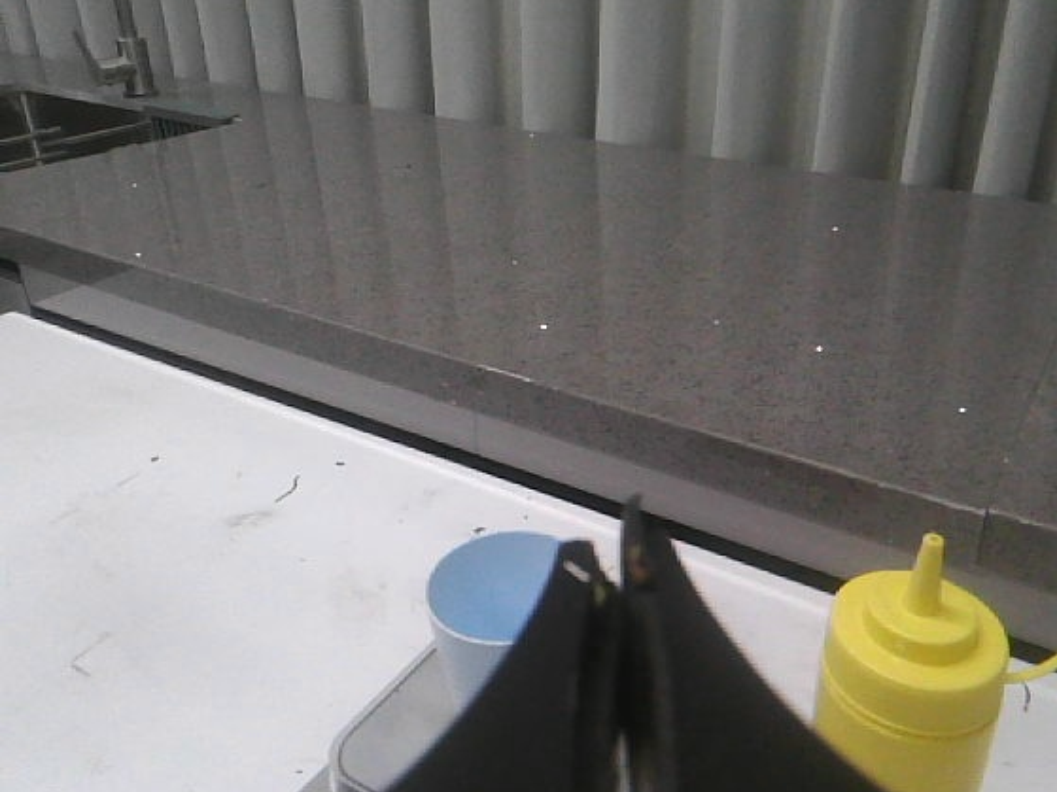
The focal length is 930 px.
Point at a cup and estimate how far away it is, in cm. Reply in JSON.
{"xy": [485, 586], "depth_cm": 44.3}
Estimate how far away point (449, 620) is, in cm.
41.9
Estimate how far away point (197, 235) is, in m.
0.92
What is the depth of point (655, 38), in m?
1.24
